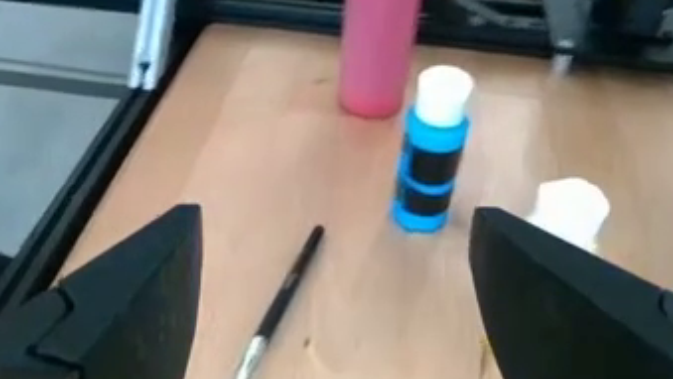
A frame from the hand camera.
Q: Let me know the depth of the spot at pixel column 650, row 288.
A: Approx. 8.0 cm
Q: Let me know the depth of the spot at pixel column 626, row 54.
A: Approx. 50.2 cm
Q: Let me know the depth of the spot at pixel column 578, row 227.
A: Approx. 27.3 cm
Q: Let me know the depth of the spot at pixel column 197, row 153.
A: Approx. 43.3 cm
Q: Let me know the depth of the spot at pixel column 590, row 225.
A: Approx. 27.3 cm
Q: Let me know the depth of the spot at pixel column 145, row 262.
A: Approx. 8.1 cm
